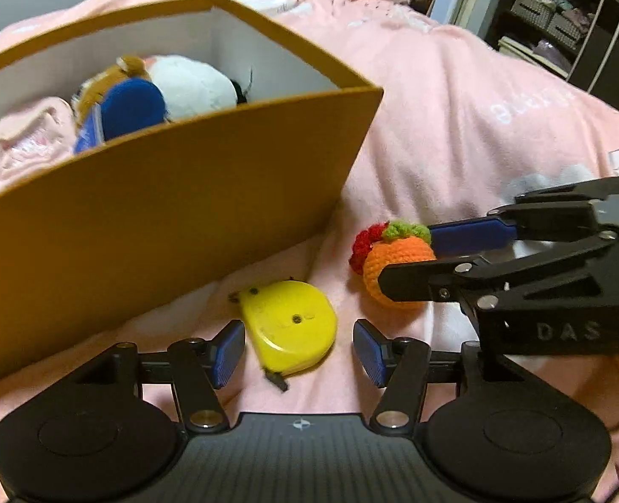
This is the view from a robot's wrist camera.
Depth to the spot at pixel (48,200), please. Answer in cm. Number only.
7.3

distance from the spot at pixel (488,126) to the spot at pixel (478,389)? Answer in cm. Number only.
16.5

Checking: how far is the spot at pixel (278,68) from the spot at pixel (223,128)? Answer in cm. Number only.
13.2

The spot at pixel (330,483) — depth? Answer in cm. Number only.
4.1

What is the depth separation between the spot at pixel (478,389) and the spot at pixel (488,126), the farther of the two? Answer in cm. Number only.
9.9

Who's closer to the camera, the spot at pixel (211,123) or the spot at pixel (278,68)?
spot at pixel (211,123)

What's the range from the camera to the spot at pixel (223,128)? Answer in cm. Number only.
10.0

